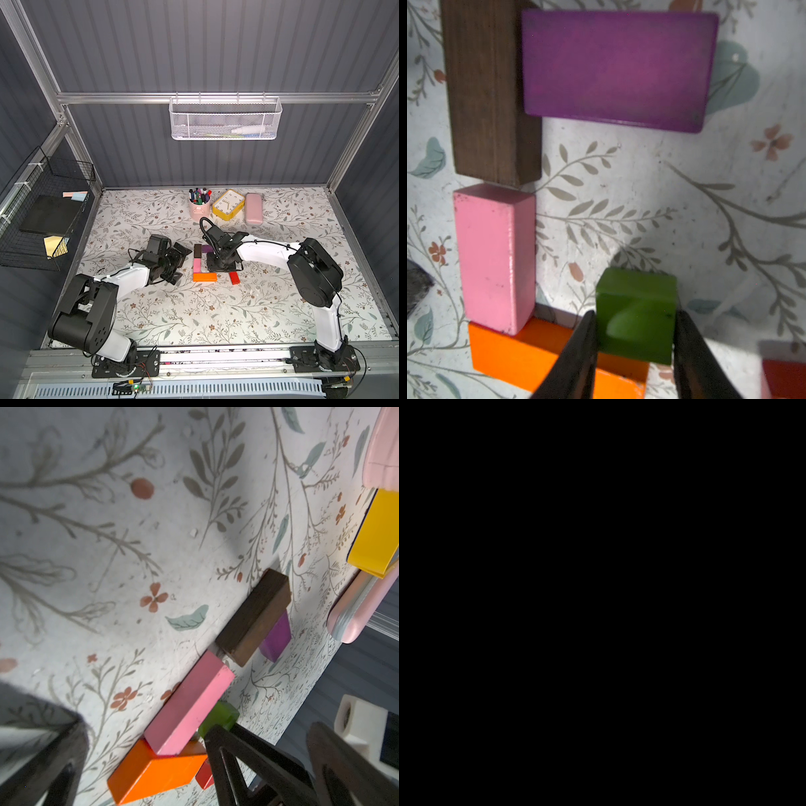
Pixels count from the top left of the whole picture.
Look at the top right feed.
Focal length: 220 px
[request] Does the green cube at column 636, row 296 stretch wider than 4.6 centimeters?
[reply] Nope.
